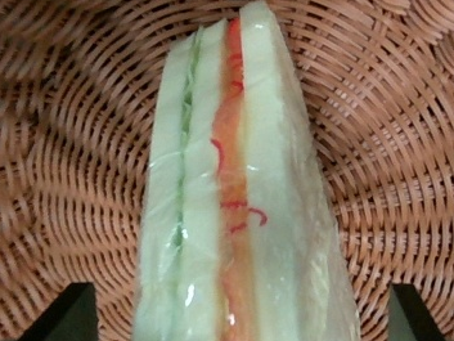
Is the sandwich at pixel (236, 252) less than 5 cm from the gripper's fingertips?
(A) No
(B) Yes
B
